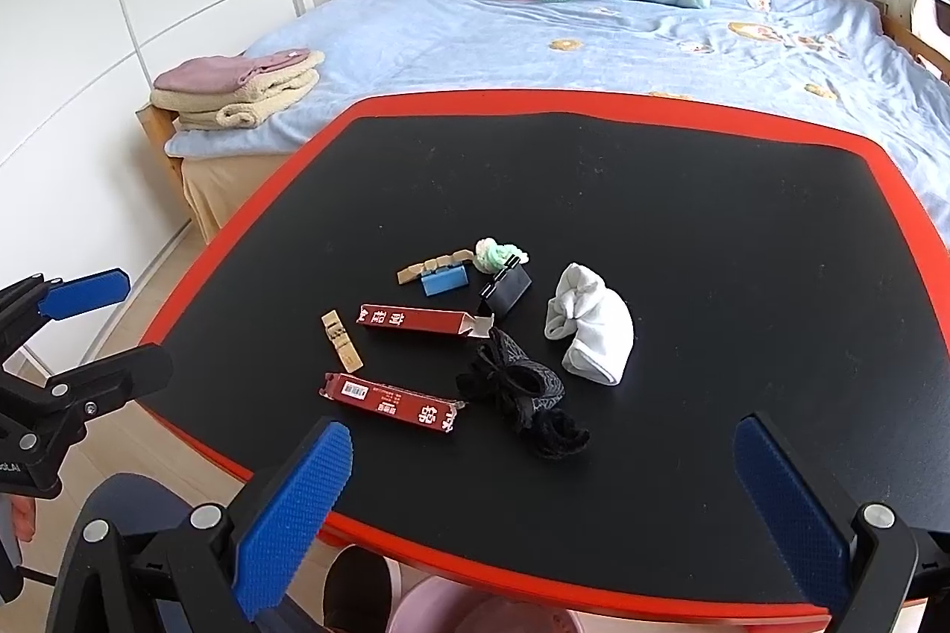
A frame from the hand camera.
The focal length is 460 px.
Is the white cloth at column 587, row 311 more than 9 cm in width? Format: JSON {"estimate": false}
Camera-to-blue clip at column 450, row 277 range in cm? Round it. Format: JSON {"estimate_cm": 32}
Which is nearer to us in this shot, the white cloth at column 587, row 311 or the blue sheet at column 810, row 59? Format: JSON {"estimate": "white cloth"}
